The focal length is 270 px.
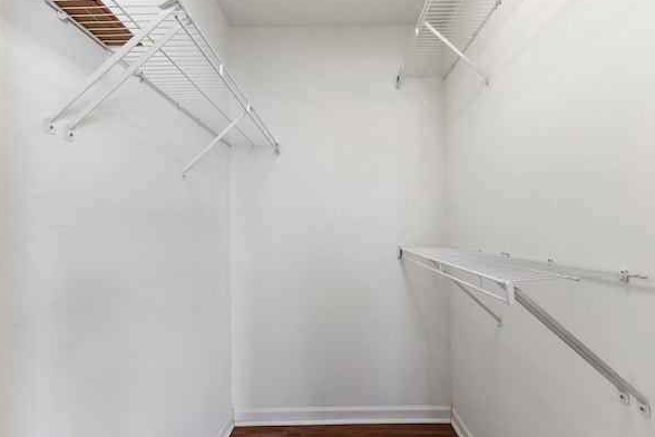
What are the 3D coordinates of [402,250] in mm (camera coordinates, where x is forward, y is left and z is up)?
(1800, -514, -217)

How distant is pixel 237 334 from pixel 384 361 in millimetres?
1038

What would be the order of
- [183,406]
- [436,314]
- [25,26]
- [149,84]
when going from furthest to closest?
[436,314] > [183,406] > [149,84] > [25,26]

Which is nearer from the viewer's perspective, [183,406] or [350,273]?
[183,406]

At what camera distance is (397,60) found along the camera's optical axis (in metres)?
1.88

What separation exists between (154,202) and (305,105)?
1.21 m

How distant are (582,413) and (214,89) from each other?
187 centimetres

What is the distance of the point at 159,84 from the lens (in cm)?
112

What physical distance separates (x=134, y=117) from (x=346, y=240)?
4.33 feet

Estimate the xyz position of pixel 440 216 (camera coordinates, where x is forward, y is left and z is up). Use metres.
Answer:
(1.86, -0.80, 0.01)

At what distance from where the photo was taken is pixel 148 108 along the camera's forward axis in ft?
3.56

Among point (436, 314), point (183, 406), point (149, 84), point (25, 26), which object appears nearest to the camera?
point (25, 26)

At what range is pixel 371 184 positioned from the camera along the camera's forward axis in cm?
188

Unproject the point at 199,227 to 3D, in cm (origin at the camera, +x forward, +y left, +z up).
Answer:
(150, 70, -5)

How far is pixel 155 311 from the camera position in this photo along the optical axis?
109cm

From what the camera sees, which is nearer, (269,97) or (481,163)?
(481,163)

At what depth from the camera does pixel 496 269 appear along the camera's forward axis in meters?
0.86

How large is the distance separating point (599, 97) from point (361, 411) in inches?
80.5

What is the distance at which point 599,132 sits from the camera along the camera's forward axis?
29.6 inches

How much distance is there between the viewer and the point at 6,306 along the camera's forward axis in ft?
1.98

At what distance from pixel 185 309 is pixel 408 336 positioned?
1403mm

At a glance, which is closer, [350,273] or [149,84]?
[149,84]

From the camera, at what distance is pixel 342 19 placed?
1.85m
